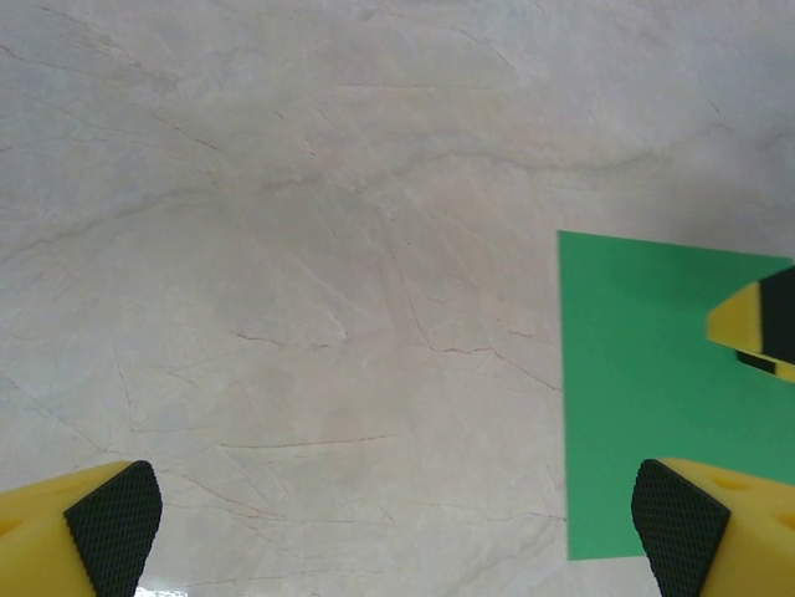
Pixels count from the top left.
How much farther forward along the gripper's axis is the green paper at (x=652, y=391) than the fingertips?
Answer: 17.5cm.
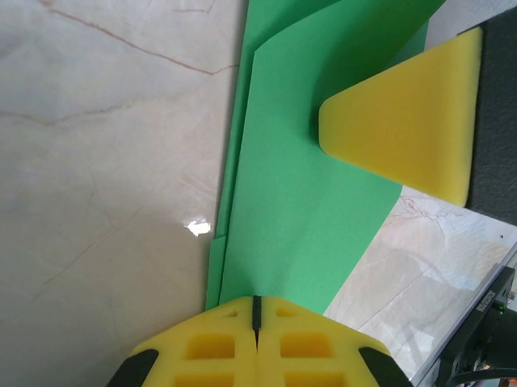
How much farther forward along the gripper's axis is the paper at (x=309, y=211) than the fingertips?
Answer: 2.0cm.
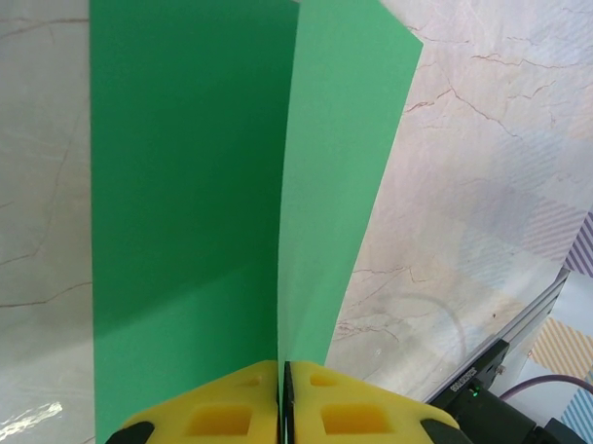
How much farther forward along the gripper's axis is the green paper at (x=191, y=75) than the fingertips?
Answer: 2.3cm.
